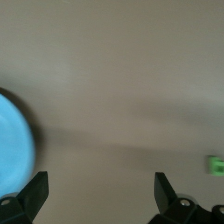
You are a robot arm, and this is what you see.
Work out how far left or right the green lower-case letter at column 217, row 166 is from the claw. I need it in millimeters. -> Right: 177 millimeters.
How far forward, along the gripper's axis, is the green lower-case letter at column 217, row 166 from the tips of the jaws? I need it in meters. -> 0.120 meters.
